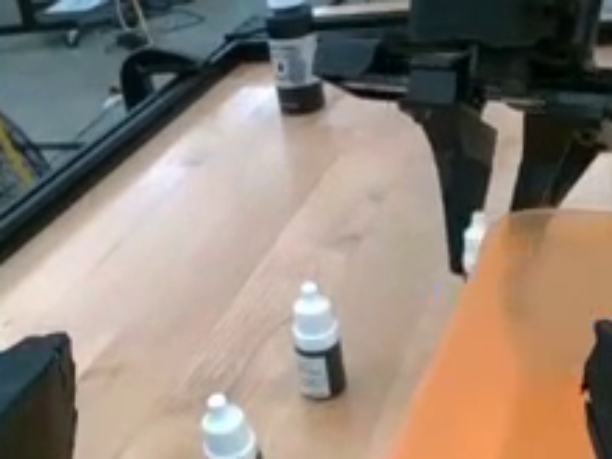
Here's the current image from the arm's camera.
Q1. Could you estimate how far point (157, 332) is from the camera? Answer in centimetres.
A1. The camera is 43.3 cm from point (157, 332).

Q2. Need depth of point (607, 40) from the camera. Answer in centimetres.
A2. I'd estimate 70.9 cm.

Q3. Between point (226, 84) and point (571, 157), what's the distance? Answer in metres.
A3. approx 0.424 m

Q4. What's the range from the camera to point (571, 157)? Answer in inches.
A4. Roughly 15.3 in.

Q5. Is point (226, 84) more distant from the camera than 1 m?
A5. No

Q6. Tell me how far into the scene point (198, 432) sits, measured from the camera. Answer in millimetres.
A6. It's 362 mm away.

